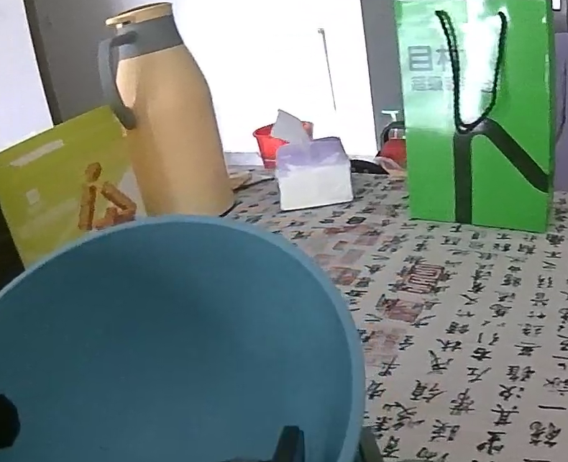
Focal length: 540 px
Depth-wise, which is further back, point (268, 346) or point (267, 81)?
point (267, 81)

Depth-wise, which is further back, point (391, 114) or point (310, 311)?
point (391, 114)

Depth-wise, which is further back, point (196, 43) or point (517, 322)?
point (196, 43)

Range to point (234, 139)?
around 12.2 ft

